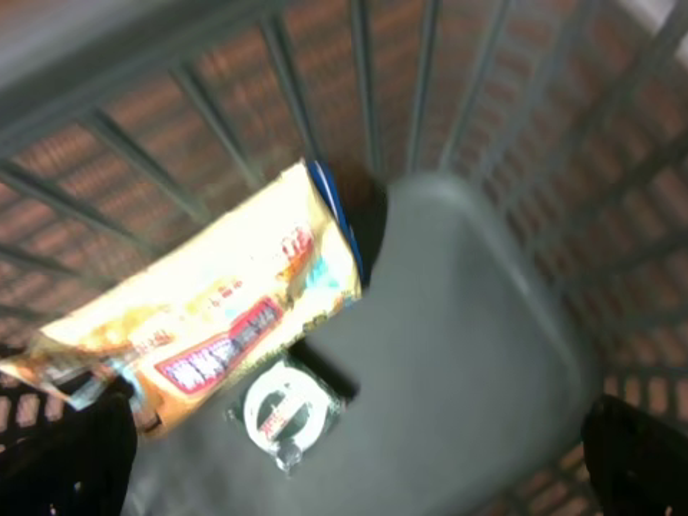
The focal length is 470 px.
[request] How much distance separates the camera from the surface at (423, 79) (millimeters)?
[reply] 284 millimeters
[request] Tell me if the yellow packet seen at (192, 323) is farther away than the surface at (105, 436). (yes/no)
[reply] yes
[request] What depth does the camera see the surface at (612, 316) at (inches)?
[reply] 10.9 inches
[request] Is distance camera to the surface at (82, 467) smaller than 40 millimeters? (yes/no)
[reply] no
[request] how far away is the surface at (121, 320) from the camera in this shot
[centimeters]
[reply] 27.6 centimeters
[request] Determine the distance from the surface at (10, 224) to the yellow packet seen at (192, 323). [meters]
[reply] 0.109 meters
